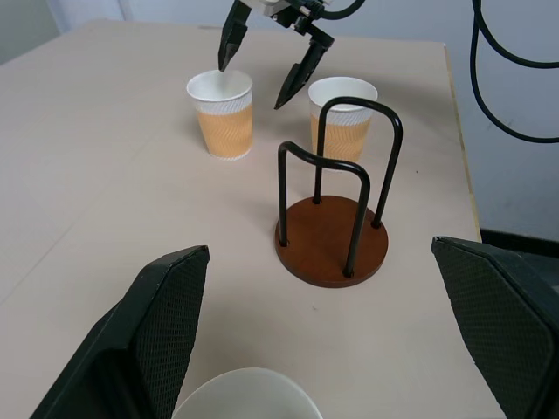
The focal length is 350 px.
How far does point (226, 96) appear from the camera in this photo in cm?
37.9

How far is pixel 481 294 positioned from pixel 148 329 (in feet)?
0.238

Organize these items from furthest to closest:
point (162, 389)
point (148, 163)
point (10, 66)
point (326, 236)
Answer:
point (10, 66), point (148, 163), point (326, 236), point (162, 389)

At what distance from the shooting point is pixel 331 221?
1.056 ft

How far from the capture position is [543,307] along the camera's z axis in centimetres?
6.2

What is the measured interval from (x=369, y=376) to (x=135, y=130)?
38.9 cm

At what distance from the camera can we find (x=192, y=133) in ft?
1.417

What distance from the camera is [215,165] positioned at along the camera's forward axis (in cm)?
38.9

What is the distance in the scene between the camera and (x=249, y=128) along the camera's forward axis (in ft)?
1.279

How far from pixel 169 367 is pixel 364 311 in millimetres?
220

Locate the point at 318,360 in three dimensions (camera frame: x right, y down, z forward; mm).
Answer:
(28, 106, 245)

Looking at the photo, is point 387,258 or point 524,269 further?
point 387,258

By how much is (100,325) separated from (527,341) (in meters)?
0.081

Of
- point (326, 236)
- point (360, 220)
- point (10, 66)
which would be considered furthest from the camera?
point (10, 66)

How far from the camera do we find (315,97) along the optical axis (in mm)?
360

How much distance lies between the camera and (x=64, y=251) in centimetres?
31.3

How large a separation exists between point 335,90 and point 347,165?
7.89 inches

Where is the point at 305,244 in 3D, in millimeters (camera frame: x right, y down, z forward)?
(23, 29, 304)

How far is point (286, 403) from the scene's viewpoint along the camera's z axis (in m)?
0.160

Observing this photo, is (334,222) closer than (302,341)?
No

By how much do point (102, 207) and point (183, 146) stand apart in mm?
119

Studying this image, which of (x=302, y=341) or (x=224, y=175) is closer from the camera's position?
(x=302, y=341)

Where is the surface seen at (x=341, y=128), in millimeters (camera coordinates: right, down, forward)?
(62, -83, 344)
